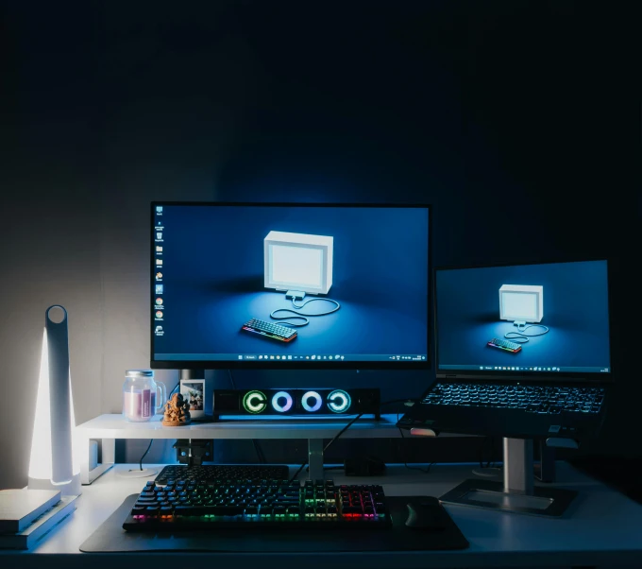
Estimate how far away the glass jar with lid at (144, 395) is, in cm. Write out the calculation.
Edges: (144, 369), (144, 421)
Actual size ≈ 13.2 cm
Apparent size = 421 − 369 = 52 px
Focal length ≈ 580 px
Depth = focal length × actual size / apparent size = 580 × 13.2 / 52 = 147.2 cm
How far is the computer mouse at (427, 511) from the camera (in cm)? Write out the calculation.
Edges: (405, 521), (445, 521)
Actual size ≈ 7.1 cm
Apparent size = 445 − 405 = 40 px
Depth = focal length × actual size / apparent size = 580 × 7.1 / 40 = 103.0 cm
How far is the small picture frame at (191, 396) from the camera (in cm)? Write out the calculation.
Edges: (192, 379), (192, 419)
Actual size ≈ 10.5 cm
Apparent size = 419 − 379 = 40 px
Depth = focal length × actual size / apparent size = 580 × 10.5 / 40 = 152.2 cm
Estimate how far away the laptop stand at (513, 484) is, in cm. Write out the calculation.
Edges: (451, 489), (568, 509)
Actual size ≈ 25.4 cm
Apparent size = √((568 − 451)² + (509 − 489)²) = 119 px
Depth = focal length × actual size / apparent size = 580 × 25.4 / 119 = 123.8 cm
